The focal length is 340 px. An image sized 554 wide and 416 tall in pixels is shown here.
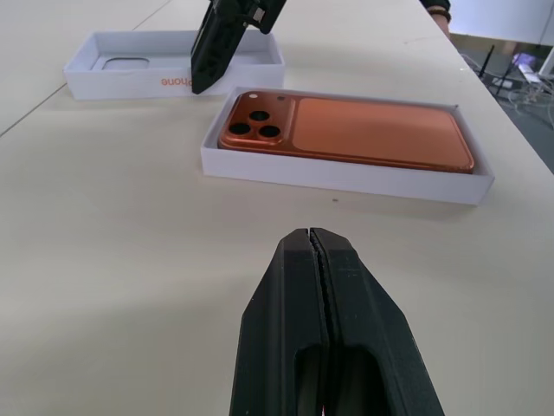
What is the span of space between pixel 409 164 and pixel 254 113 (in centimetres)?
9.9

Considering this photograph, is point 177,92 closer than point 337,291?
No

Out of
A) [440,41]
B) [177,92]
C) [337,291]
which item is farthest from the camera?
[440,41]

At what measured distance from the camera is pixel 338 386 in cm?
6.1

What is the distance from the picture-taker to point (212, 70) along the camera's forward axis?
245mm

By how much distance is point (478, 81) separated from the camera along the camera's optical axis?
0.305 meters

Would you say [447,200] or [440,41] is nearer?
[447,200]

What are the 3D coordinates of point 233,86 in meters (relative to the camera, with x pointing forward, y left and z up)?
(0.258, 0.033, 0.093)

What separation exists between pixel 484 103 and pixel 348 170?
0.556 feet

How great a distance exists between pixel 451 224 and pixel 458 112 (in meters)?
0.101

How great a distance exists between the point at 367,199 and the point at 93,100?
0.213m

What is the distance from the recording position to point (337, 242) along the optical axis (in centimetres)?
8.2

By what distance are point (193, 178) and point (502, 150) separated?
0.201 m

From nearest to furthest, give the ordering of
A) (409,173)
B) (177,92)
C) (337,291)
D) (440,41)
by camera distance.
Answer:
1. (337,291)
2. (409,173)
3. (177,92)
4. (440,41)

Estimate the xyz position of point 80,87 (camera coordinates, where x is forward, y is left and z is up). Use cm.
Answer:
(24.9, 14.5, 8.9)

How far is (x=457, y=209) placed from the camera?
0.598ft

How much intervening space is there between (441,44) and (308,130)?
0.259m

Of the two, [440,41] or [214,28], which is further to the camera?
[440,41]

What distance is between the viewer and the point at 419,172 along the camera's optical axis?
0.183 m

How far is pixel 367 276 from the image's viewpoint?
71 millimetres

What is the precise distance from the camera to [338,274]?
0.068 m

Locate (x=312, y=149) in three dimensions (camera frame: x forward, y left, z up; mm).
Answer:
(191, -19, 33)

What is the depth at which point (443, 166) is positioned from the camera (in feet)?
0.618
